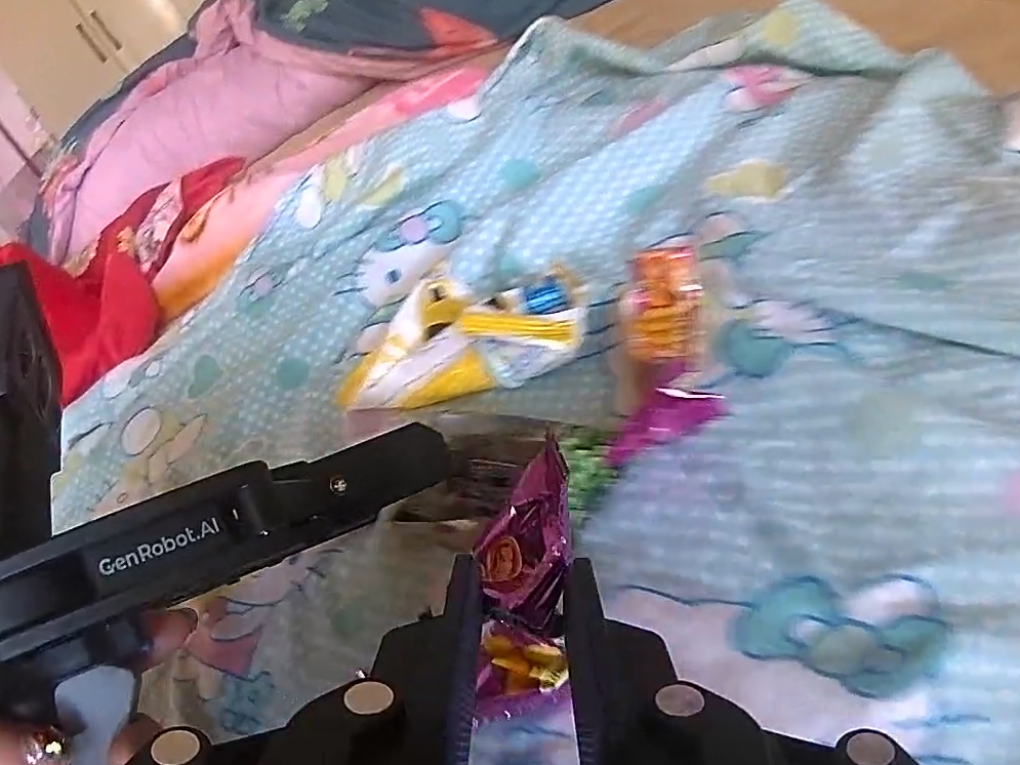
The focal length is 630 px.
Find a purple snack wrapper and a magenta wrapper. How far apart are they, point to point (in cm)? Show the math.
Purple snack wrapper: pixel (523, 560), depth ≈ 13.1 cm
Magenta wrapper: pixel (671, 411), depth ≈ 16.6 cm
Difference across the image ≈ 5.1 cm
Depth difference = 16.6 - 13.1 = 3.5 cm
Distance = √(difference across the image² + depth difference²) = √(5.1² + 3.5²) = 6.2 cm
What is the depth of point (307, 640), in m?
0.200
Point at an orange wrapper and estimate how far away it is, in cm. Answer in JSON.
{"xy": [661, 309], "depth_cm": 19.7}
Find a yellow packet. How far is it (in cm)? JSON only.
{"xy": [456, 345], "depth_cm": 23.2}
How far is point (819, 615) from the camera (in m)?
0.128
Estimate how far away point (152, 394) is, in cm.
39.1
